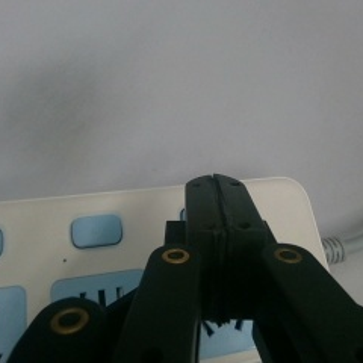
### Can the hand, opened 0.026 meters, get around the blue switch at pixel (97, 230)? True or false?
true

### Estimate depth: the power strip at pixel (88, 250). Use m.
0.124 meters

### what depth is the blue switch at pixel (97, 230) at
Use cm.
12.6 centimeters

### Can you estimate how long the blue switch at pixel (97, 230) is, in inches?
0.7 inches

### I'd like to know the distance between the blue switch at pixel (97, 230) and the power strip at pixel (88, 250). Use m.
0.008 meters

